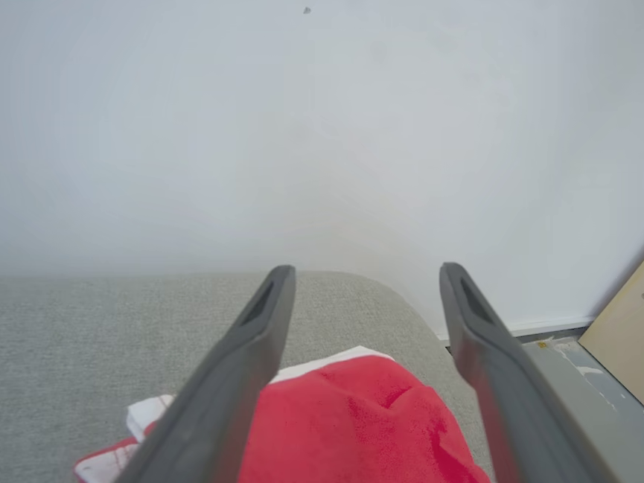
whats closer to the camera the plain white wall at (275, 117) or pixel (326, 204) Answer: the plain white wall at (275, 117)
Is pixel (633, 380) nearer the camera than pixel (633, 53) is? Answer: no
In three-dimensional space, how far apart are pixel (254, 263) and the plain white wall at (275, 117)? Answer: 17.8cm
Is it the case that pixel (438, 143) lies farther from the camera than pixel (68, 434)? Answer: yes
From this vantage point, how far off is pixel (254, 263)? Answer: 47.7cm
